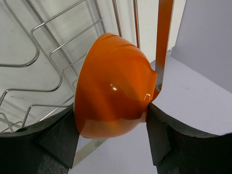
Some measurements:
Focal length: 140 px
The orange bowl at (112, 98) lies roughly 4 cm from the fingertips.
